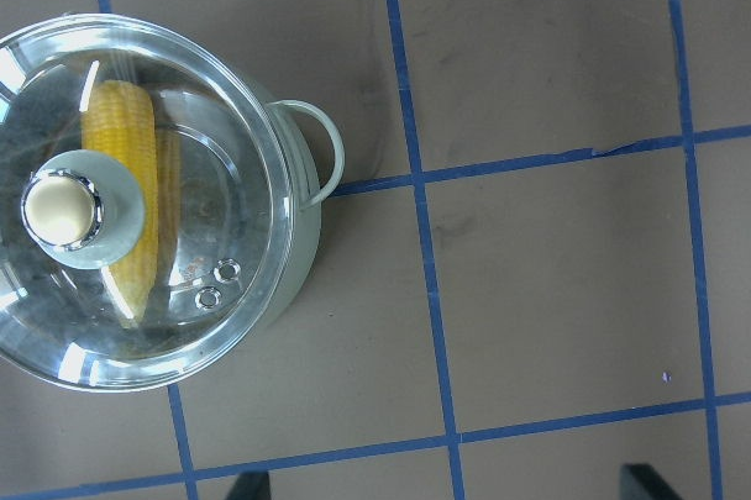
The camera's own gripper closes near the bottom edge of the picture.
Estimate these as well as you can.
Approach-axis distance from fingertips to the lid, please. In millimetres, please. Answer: 168 mm forward.
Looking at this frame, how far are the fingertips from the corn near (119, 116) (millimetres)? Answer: 356 mm from the fingertips.
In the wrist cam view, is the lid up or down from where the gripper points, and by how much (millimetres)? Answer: Moving 78 mm up aligns it.
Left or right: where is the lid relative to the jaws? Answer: Left, that's it.
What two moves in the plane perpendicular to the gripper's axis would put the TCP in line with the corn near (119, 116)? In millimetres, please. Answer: Move the gripper 208 mm left and 141 mm up.
